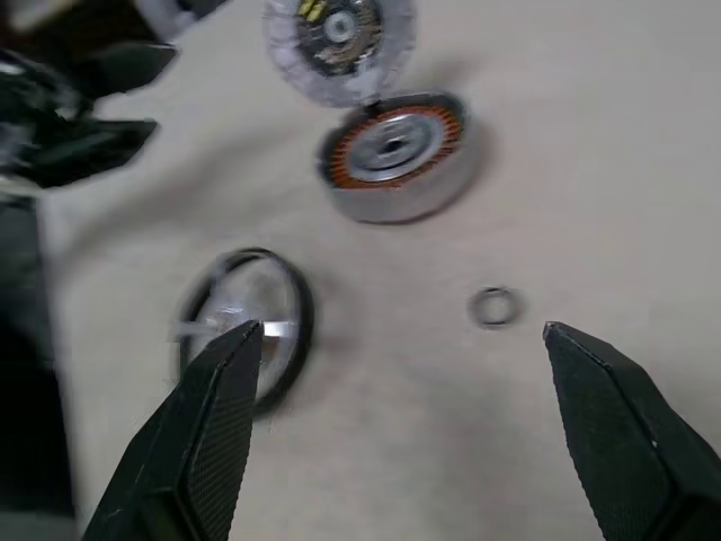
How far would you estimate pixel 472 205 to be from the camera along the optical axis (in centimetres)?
20.4

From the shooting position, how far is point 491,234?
7.39 inches

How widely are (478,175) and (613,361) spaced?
0.149m

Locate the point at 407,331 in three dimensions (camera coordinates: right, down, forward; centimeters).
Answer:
(2.0, 2.4, 17.2)

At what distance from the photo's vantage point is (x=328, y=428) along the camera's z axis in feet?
0.516

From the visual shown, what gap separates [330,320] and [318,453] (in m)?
0.055

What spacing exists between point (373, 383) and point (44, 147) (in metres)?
0.220

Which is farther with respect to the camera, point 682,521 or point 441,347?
point 441,347

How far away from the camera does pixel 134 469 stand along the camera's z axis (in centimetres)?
6.3

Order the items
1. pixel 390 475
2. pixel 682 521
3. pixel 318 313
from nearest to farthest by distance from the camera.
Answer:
1. pixel 682 521
2. pixel 390 475
3. pixel 318 313

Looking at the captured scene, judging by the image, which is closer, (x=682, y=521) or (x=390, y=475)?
(x=682, y=521)

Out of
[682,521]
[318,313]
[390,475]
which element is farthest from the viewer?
[318,313]

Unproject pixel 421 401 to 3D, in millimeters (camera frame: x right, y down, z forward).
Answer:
(23, 45, 152)

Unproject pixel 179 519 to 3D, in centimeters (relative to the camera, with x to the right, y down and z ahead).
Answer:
(-2.4, 3.5, 6.1)

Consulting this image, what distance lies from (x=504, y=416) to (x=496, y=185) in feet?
0.369

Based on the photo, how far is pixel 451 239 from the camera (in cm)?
19.5

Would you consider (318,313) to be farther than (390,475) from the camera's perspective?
Yes

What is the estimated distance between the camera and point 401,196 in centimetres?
19.3

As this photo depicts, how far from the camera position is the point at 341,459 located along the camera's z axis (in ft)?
0.486

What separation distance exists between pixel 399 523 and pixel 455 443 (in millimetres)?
28

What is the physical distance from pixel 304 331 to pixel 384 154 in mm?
90

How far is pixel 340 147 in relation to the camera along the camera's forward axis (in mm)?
226

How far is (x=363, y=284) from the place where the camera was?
19.5 cm
